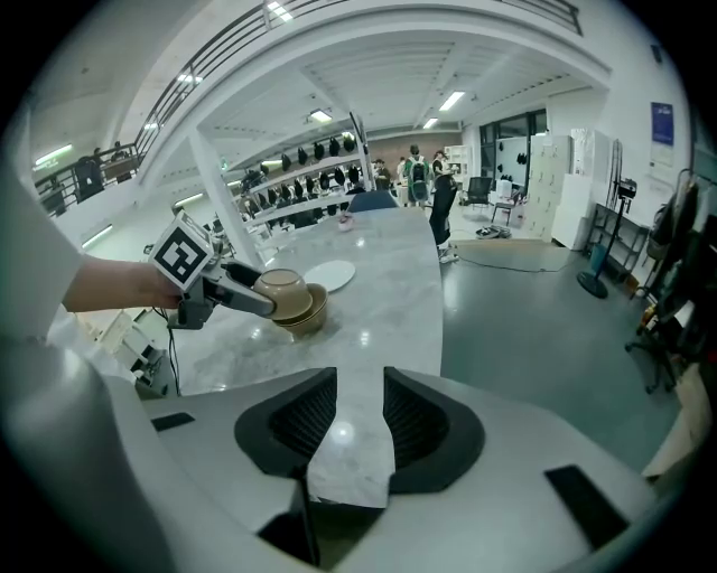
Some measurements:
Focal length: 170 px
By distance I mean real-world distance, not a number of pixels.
[request] How far apart, point to point, are point (496, 247) and point (362, 386)?
[reply] 2.68 metres
[request] Estimate the distance between the camera and point (323, 313).
[reply] 0.30 metres
[request] Determine the additional camera distance of point (323, 343) over point (362, 386).
[reply] 0.07 metres
[request] I'd like the distance from the camera to point (496, 247).
[reply] 1.96 metres
[request] Order point (263, 208) and point (478, 272) by distance to the camera: which is closest?
[reply] Point (478, 272)
[request] How far is point (463, 158) from me, looking through this camera?
[reply] 3.97 metres
